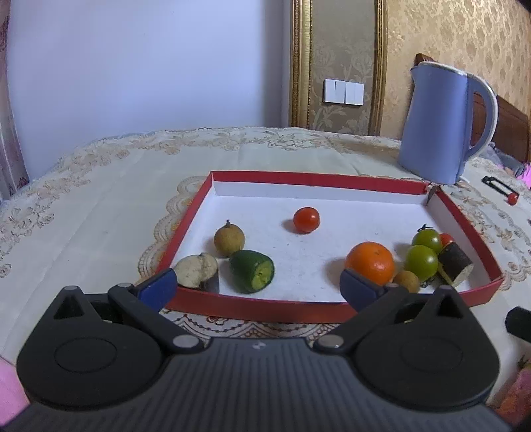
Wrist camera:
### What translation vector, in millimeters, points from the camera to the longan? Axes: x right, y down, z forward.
(-26, 25, 211)

